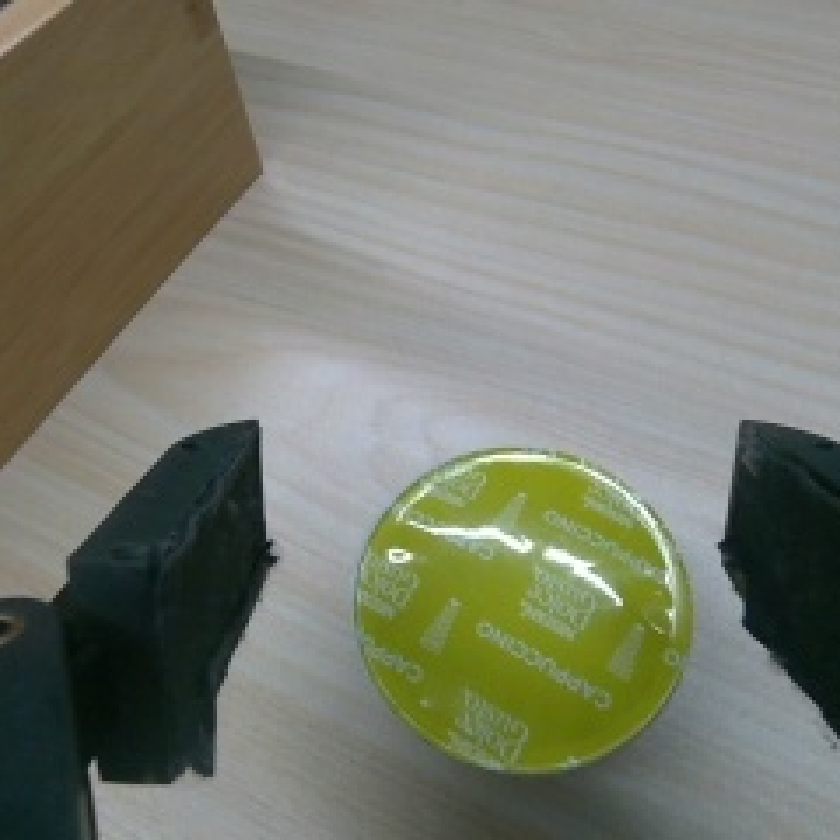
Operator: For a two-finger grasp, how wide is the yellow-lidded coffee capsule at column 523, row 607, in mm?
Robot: 51mm
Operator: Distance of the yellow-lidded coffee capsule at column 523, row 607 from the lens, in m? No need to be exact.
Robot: 0.12m
